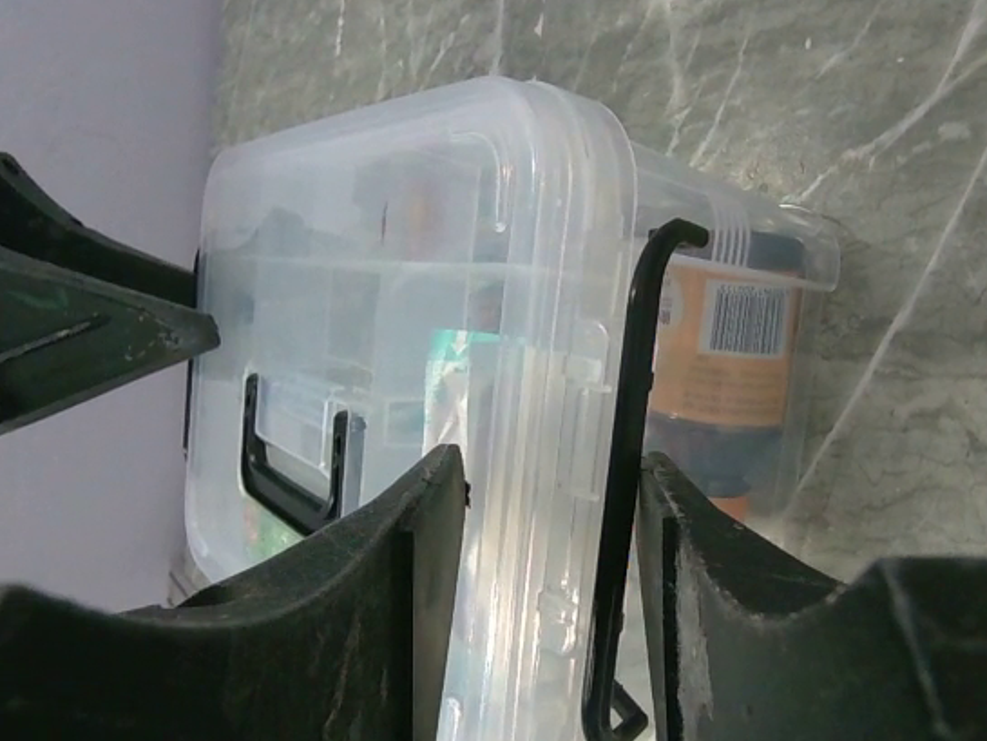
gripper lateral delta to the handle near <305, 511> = left by 7.8 centimeters
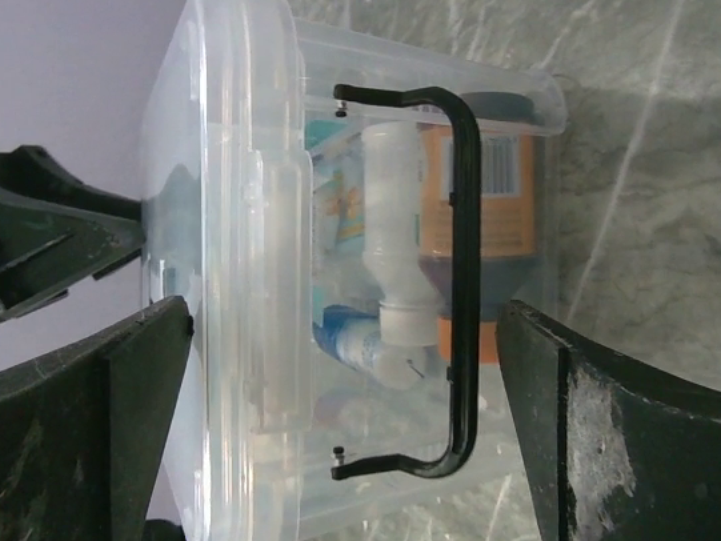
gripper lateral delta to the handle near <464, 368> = right by 2.7 centimeters
